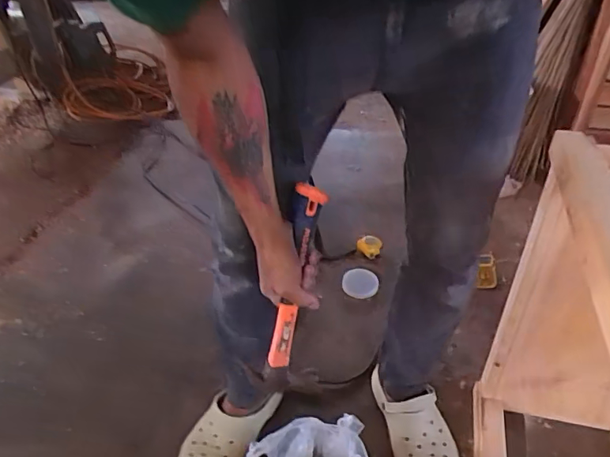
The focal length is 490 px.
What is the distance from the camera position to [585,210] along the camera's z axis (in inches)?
20.73

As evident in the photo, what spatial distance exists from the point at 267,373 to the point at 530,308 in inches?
16.75

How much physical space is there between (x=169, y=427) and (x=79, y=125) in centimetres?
117.5

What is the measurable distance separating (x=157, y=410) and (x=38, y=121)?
48.55 inches

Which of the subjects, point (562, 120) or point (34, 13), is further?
point (34, 13)

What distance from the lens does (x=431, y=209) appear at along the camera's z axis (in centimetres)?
64.0

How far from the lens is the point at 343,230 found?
1.37m

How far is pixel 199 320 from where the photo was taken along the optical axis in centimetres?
127.2

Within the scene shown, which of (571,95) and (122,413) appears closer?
(122,413)

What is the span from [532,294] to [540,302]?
27 millimetres

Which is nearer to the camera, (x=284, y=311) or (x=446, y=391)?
(x=284, y=311)

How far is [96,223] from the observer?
1.42m

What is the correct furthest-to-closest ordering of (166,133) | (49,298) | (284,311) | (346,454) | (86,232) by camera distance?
(166,133), (86,232), (49,298), (346,454), (284,311)

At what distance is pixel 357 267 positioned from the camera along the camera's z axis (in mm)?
1294

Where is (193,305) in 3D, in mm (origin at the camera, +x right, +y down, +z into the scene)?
(-291, 201, 1298)

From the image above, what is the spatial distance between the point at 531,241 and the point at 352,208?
0.75 meters

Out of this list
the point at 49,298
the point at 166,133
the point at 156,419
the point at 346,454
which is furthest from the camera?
the point at 166,133

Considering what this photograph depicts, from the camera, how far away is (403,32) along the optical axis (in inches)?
21.38

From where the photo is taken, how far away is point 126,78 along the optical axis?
2.04 metres

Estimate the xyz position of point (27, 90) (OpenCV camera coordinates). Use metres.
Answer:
(-1.029, -0.512, 1.850)

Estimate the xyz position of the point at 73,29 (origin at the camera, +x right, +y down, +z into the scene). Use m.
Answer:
(-0.946, -0.815, 2.045)

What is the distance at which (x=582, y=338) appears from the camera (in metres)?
0.81

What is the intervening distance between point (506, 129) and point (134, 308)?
96.0 cm
